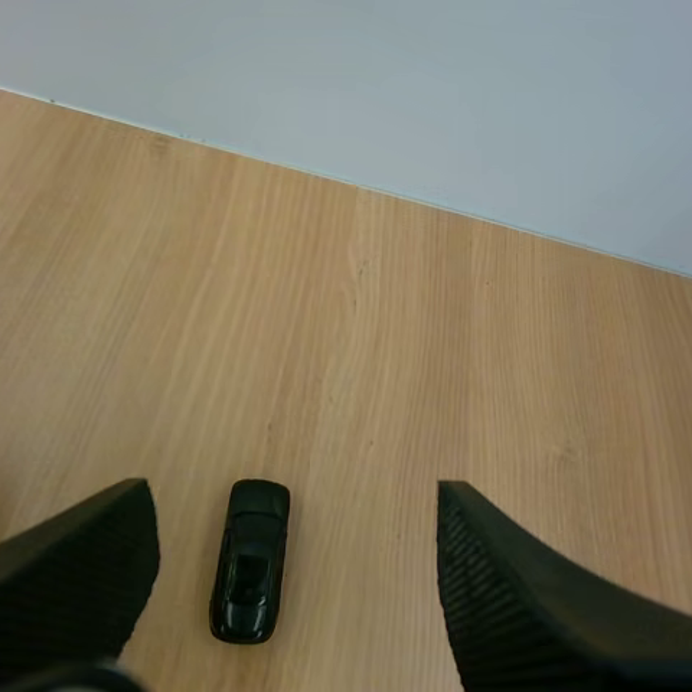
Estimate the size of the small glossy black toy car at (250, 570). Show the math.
Real size ≈ 6.5 cm
Edges: (237, 642), (267, 481)
Apparent size = √((267 − 237)² + (642 − 481)²) = 164 px
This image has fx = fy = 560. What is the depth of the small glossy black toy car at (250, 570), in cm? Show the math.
Depth = focal length × real size / apparent size = 560 × 6.5 / 164 = 22.2 cm
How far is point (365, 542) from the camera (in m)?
0.264
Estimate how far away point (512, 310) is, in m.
0.359
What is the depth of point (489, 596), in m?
0.085
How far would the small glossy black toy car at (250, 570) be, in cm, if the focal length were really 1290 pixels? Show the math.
Depth = focal length × real size / apparent size = 1290 × 6.5 / 164 = 51.1 cm
